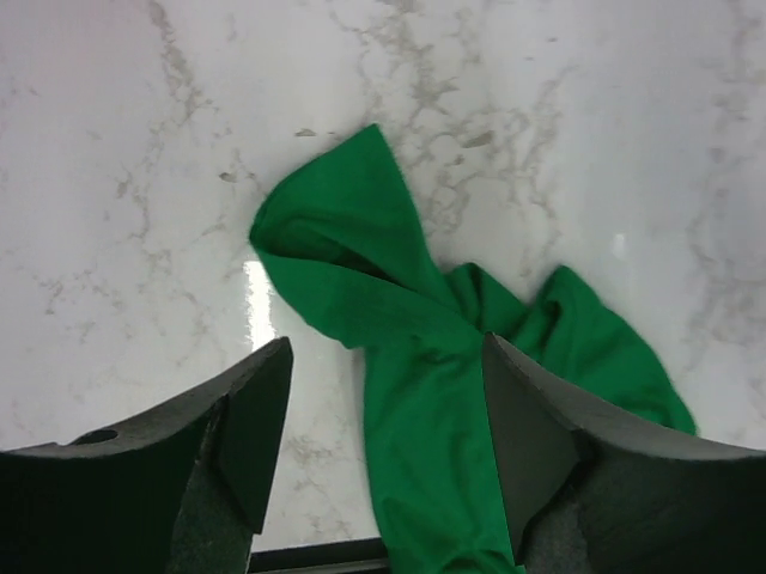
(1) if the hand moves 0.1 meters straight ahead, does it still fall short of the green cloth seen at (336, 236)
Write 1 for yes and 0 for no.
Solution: 1
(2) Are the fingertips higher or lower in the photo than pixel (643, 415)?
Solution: higher
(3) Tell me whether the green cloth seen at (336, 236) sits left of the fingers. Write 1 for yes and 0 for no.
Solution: 1
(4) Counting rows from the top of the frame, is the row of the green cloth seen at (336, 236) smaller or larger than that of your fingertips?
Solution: smaller
